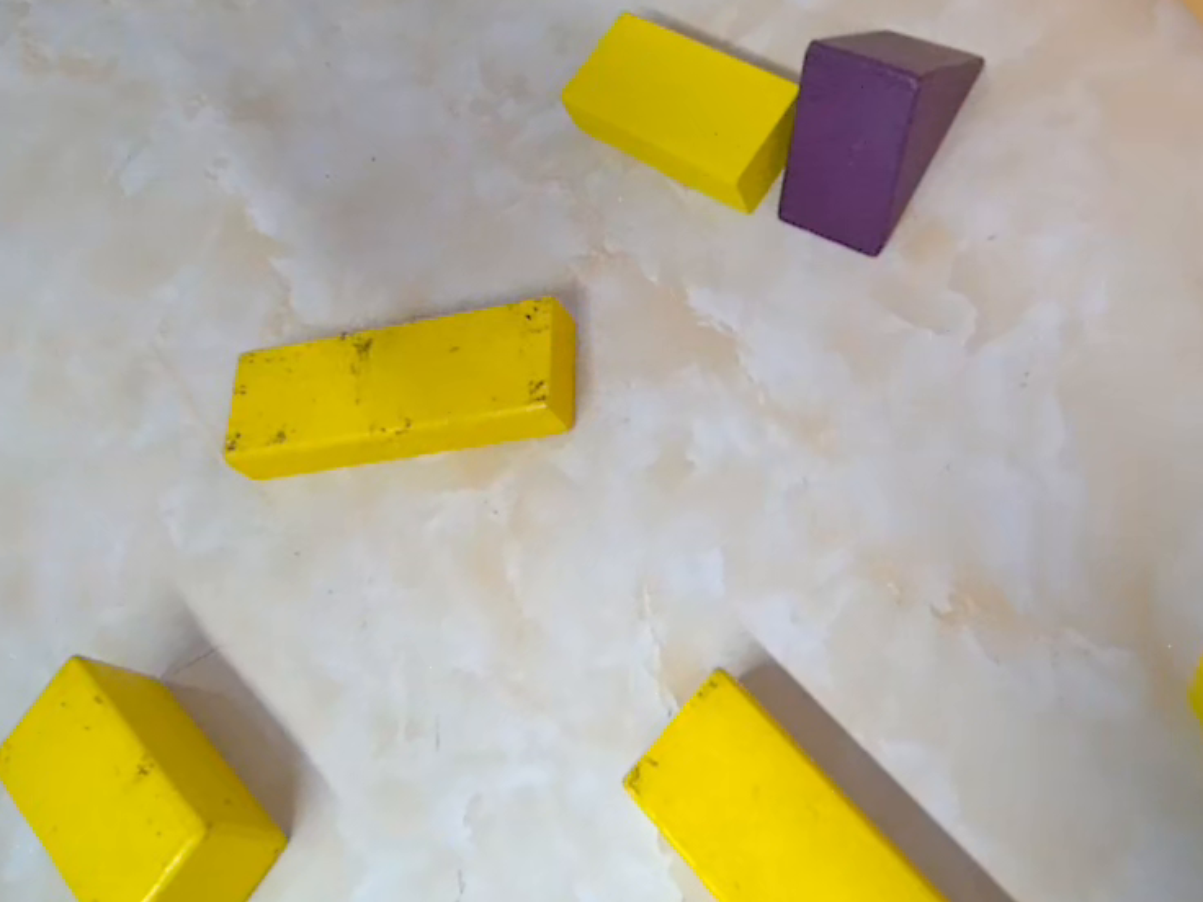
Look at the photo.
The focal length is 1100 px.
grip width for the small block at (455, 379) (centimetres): 3.2
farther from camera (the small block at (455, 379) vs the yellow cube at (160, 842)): small block
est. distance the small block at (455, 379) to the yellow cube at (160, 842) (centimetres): 11.1
